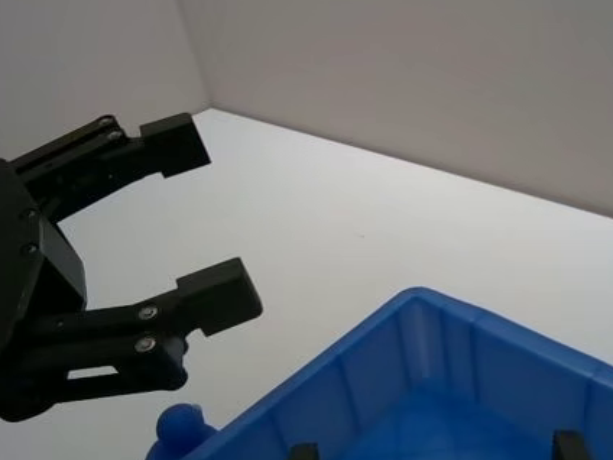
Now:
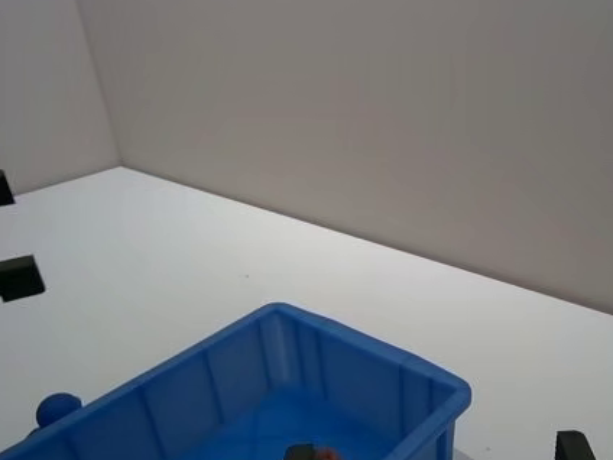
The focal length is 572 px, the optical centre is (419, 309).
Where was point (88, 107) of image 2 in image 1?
[175, 46]
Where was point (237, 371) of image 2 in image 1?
[375, 373]
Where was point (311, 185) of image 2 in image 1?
[426, 123]
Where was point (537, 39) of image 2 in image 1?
out of view
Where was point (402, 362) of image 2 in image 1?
[593, 374]
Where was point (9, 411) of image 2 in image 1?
[127, 410]
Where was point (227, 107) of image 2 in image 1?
[325, 35]
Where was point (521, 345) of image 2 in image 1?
out of view
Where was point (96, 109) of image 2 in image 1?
[182, 47]
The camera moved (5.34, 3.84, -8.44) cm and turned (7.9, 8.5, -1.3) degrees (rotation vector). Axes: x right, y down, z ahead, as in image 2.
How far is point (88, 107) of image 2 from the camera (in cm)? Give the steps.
Same point in image 1: (175, 46)
Lens distortion: small
Without the rotation = (175, 46) rotated by (-7.9, -8.5, 1.3) degrees = (90, 114)
Shift in y = 114 - 107 = 7 px, too small to triangulate
Depth by eye ≈ 84.3 cm
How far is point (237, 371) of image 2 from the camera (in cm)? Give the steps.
Same point in image 1: (375, 373)
Lens distortion: small
Without the rotation = (375, 373) rotated by (-7.9, -8.5, 1.3) degrees = (283, 455)
Shift in y = 455 - 371 = 84 px
Pixels from centre = 455 - 309 = 146 px
Depth = (focal length * move down - pixels from centre * move ahead) / shift = (572 * 3.84 - 146 * (-8.44)) / 84 = (2196.48 - (-1232.24)) / 84 = 3428.72 / 84 = 40.8 cm
